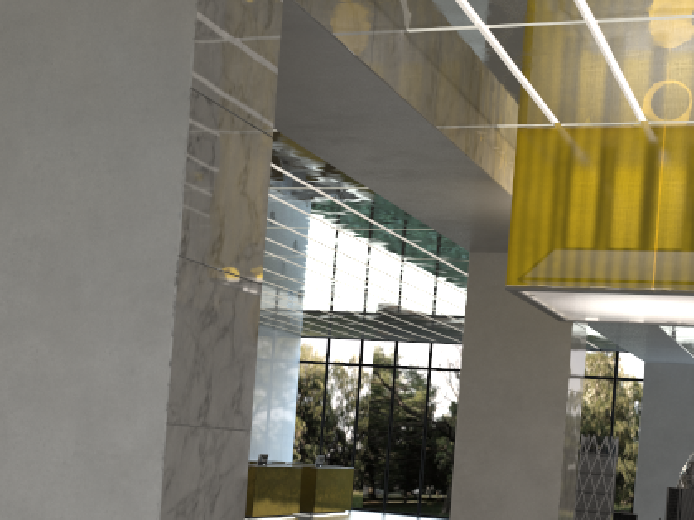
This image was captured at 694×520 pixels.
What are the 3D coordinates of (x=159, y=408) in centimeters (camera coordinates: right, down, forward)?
(-111, 88, 831)

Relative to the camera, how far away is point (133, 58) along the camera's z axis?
342 inches

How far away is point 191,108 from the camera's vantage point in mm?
8543

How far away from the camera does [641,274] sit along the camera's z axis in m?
15.4

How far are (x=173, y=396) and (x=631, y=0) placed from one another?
5311 mm

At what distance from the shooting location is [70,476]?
8.43 metres

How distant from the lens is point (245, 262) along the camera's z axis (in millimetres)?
9406

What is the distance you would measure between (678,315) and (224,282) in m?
9.72

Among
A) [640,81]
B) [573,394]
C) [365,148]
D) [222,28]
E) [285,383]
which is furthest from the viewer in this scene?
[285,383]

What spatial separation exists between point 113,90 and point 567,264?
8.00 meters

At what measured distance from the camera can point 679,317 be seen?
58.2 ft

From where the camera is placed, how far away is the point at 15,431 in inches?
338

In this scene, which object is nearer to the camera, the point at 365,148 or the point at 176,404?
the point at 176,404

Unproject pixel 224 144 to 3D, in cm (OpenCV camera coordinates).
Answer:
(-78, -72, 902)

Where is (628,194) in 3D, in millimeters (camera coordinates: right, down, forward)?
(2924, -650, 15598)

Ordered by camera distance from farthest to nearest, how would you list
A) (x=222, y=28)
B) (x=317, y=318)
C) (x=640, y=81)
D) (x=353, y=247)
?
(x=317, y=318) > (x=353, y=247) > (x=640, y=81) > (x=222, y=28)

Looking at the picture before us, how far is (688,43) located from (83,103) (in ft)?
19.6

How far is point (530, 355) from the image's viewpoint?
21.6 metres

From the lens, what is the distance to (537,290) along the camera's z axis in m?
15.7

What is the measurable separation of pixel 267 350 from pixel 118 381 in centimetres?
3840

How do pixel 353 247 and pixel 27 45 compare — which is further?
pixel 353 247

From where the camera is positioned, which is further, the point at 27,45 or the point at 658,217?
the point at 658,217

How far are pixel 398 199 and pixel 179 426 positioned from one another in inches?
381
